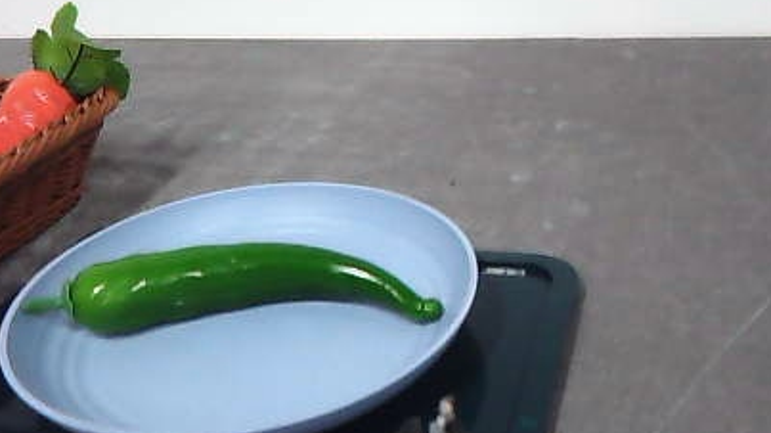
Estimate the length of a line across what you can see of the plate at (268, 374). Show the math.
True size ~ 19.0 cm
Opposite edges: (0, 367), (477, 272)
Apparent size = sqrt((477 - 0)**2 + (367 - 272)**2) = 486 px
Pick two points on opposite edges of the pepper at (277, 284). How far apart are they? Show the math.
True size ~ 14.6 cm
Opposite edges: (61, 293), (399, 280)
Apparent size = sqrt((399 - 61)**2 + (293 - 280)**2) = 338 px
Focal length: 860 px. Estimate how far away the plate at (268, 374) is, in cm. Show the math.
Distance = focal length * true size / apparent size = 860 * 19.0 / 486 = 33.6 cm
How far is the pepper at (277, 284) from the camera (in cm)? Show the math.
Distance = focal length * true size / apparent size = 860 * 14.6 / 338 = 37.1 cm
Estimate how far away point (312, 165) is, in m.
0.55
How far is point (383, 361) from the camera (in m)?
0.36
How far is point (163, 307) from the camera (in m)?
0.38
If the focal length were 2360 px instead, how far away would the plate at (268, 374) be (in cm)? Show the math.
Distance = focal length * true size / apparent size = 2360 * 19.0 / 486 = 92.3 cm
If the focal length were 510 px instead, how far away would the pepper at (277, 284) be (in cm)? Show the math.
Distance = focal length * true size / apparent size = 510 * 14.6 / 338 = 22.0 cm
